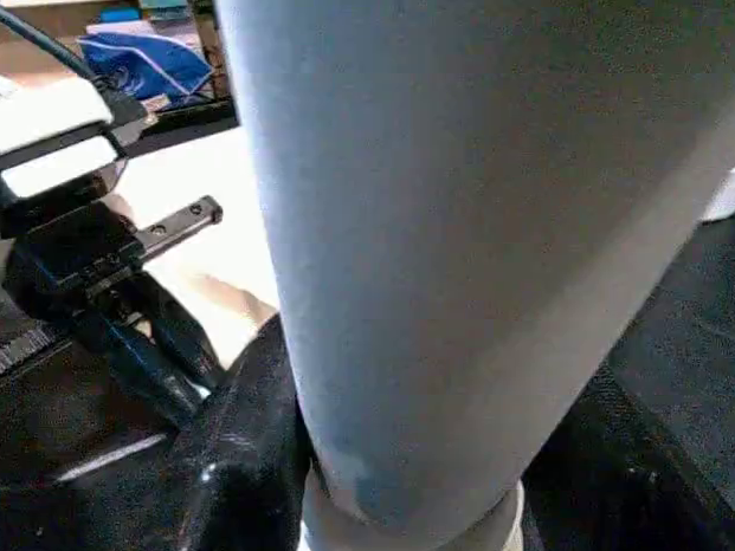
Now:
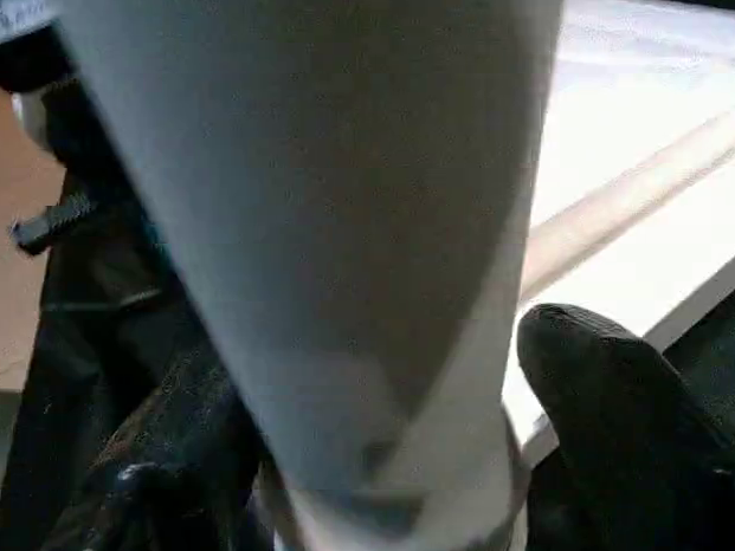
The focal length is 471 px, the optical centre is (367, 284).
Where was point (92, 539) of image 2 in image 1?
on the gripper
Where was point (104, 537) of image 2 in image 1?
on the gripper
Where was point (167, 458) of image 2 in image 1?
on the gripper
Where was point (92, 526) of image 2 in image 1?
on the gripper
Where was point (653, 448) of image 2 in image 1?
on the gripper
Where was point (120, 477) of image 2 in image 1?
on the gripper
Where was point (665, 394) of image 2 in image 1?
on the gripper
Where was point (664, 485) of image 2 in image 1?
on the gripper
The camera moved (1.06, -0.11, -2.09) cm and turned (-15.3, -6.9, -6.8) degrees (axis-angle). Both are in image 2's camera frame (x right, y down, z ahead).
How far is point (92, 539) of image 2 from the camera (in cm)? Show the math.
Same point in image 1: it moves with the camera, so can't triangulate
Estimated depth ≈ 5.2 cm
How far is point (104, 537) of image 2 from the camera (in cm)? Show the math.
Same point in image 1: it moves with the camera, so can't triangulate
Estimated depth ≈ 5.3 cm
